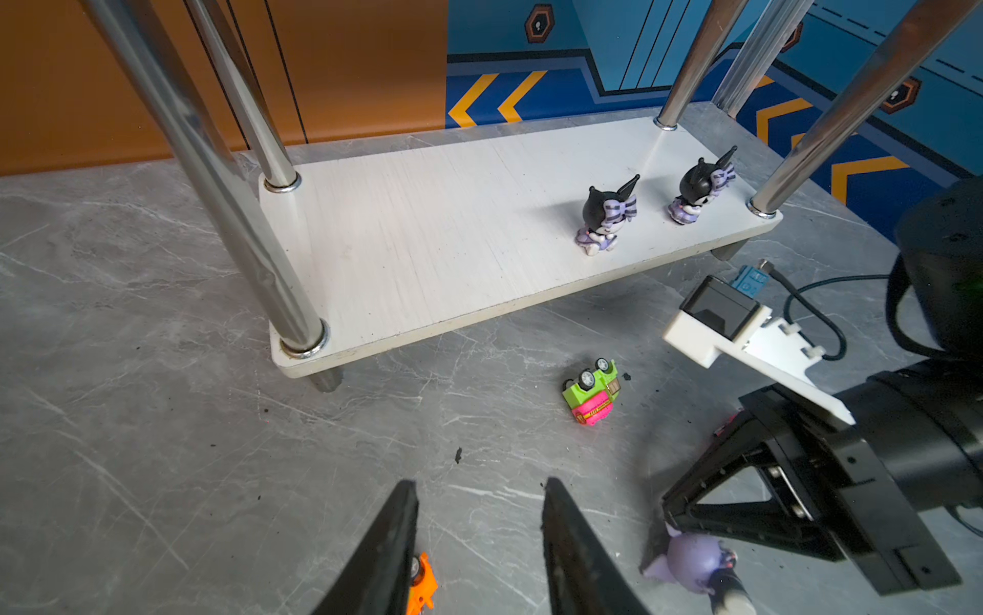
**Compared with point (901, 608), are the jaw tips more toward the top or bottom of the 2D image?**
top

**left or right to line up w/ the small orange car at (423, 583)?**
left

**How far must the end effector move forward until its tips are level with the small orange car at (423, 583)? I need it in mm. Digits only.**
50

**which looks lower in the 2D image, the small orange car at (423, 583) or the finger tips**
the small orange car at (423, 583)

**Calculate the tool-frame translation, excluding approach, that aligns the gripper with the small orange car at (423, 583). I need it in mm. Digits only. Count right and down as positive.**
(-31, 141)

